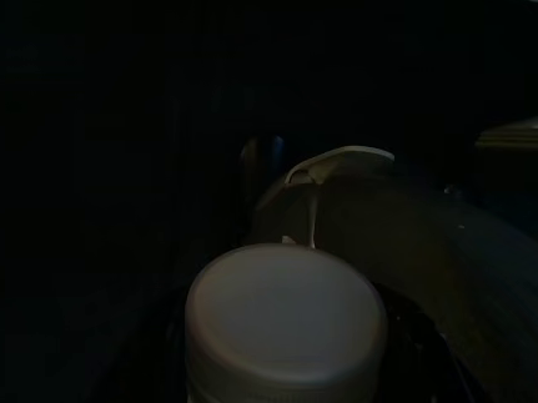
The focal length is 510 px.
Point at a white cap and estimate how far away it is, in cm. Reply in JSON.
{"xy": [287, 325], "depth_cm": 8.7}
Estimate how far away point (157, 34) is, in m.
0.501
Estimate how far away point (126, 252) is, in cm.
52.5
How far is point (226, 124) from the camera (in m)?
0.525
